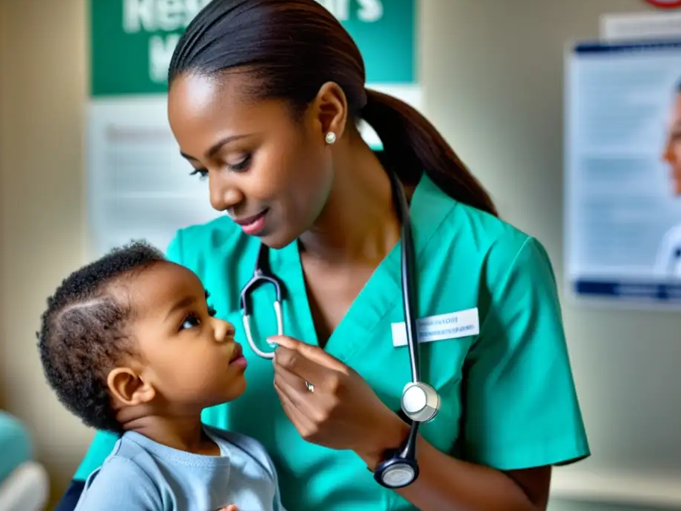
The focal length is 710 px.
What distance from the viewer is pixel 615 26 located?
157 cm

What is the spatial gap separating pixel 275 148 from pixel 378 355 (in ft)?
1.17

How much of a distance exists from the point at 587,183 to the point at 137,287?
1.08 meters

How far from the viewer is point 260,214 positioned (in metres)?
0.88

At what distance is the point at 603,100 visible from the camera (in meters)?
1.59

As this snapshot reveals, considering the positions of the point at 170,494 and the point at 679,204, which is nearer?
the point at 170,494

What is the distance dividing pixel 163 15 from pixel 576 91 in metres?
1.06

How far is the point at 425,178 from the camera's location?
3.78 ft

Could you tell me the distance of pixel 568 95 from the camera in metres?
1.60

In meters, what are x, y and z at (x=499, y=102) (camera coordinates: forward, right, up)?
(1.65, 0.37, 0.36)

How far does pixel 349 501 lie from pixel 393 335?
0.83 ft

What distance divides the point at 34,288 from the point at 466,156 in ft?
4.09

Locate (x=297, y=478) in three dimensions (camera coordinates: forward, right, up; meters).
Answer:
(1.05, -0.06, -0.33)

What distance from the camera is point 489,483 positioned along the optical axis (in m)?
1.02

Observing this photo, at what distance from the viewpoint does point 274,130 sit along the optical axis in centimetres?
86

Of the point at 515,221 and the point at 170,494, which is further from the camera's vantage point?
the point at 515,221

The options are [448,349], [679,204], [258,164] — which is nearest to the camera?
[258,164]

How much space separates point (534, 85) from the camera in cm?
162

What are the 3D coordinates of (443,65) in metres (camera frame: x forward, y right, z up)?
(1.68, 0.24, 0.45)

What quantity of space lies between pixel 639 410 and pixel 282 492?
0.95m

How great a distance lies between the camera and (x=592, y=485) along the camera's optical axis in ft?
5.31

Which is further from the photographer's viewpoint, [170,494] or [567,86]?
[567,86]

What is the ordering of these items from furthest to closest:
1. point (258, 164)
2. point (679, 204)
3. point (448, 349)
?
point (679, 204) > point (448, 349) > point (258, 164)
